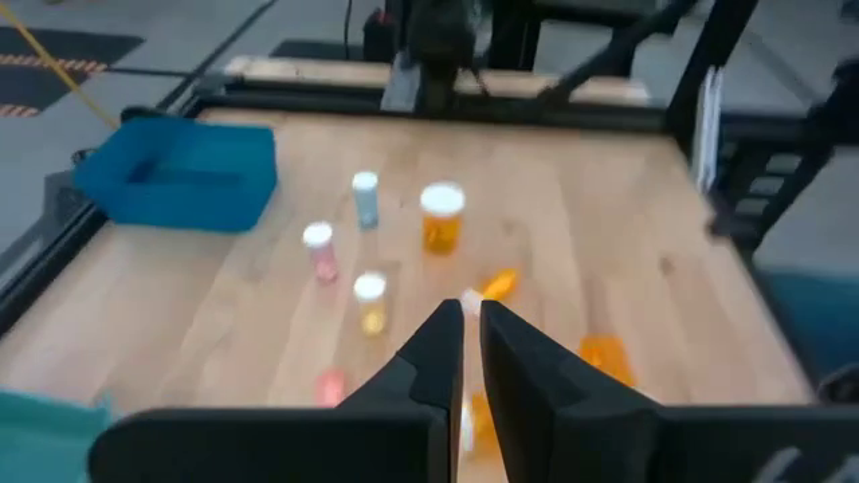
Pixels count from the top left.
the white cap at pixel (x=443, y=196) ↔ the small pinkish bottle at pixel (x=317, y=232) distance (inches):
5.1
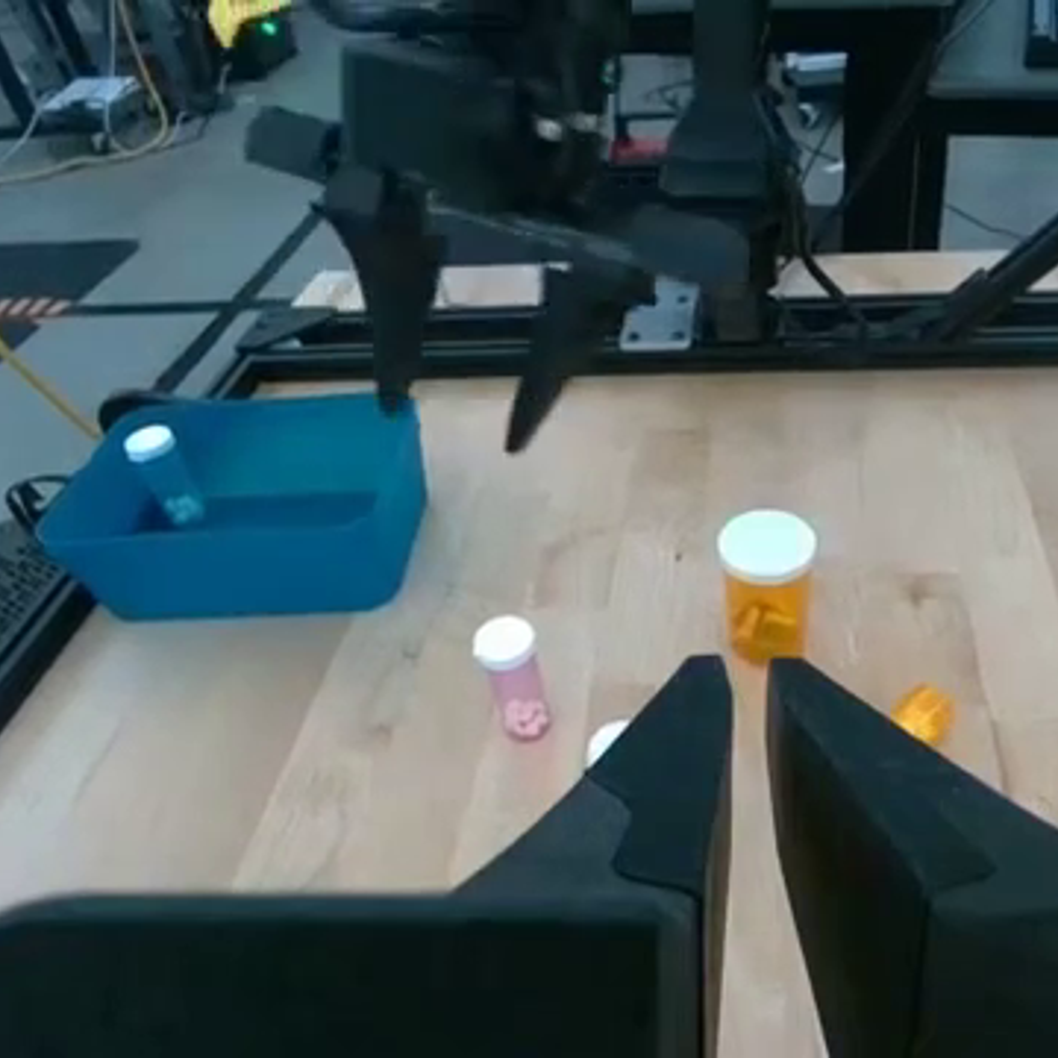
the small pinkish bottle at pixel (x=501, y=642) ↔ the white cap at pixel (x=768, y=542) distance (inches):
5.1
